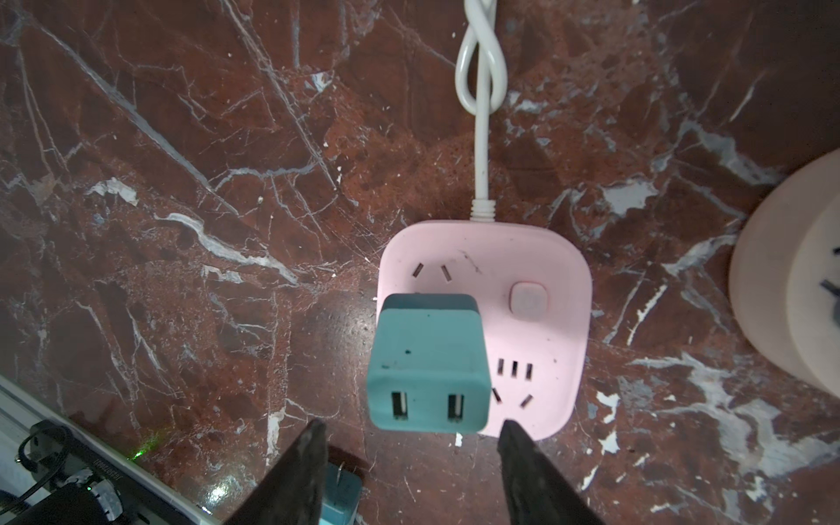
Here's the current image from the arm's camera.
**In OpenGL-style texture coordinates with v = 0 at the bottom of the image, which has the greater v, the teal plastic plug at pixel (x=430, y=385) or the pink socket block at pixel (x=514, y=265)?
A) the teal plastic plug B) the pink socket block**
B

**If the photo were flipped upside down, which of the pink socket block at pixel (x=514, y=265) or the teal plastic plug would end up nearer the top edge?
A) the pink socket block B) the teal plastic plug**
B

